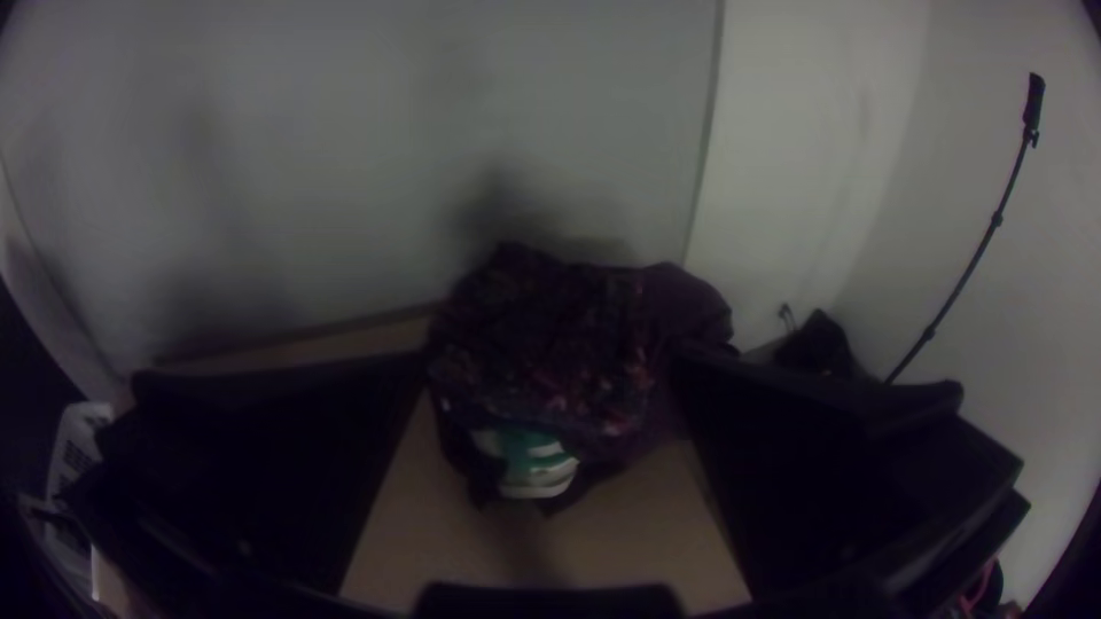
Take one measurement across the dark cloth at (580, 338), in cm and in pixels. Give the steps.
Physical size ≈ 18.6 cm
Edge pixels: (567, 447), (590, 265)
Apparent size = √((590 − 567)² + (447 − 265)²) = 183 px
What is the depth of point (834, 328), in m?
1.427
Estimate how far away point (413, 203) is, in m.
0.683
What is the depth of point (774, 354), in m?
1.489
